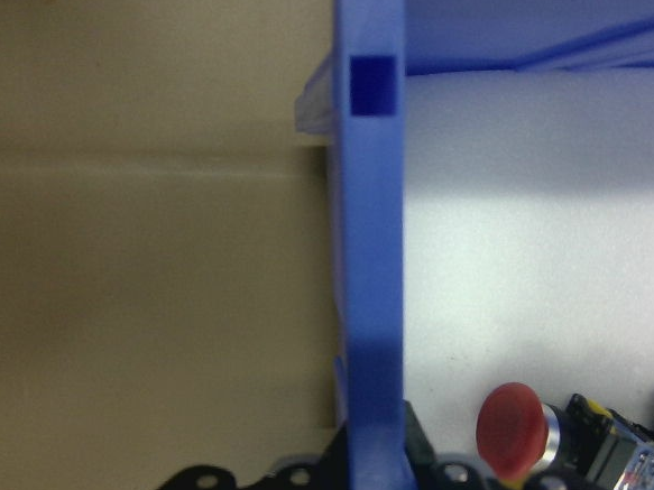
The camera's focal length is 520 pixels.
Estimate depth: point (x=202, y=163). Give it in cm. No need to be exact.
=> 26 centimeters
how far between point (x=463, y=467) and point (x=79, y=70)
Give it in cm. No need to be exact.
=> 24 centimeters
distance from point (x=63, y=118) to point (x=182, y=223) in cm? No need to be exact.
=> 7 centimeters
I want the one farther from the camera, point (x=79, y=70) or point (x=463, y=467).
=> Point (x=79, y=70)
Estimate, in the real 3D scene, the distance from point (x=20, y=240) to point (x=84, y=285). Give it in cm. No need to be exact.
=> 4 centimeters
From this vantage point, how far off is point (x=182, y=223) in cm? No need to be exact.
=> 26 centimeters
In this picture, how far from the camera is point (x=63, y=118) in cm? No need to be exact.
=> 25 centimeters
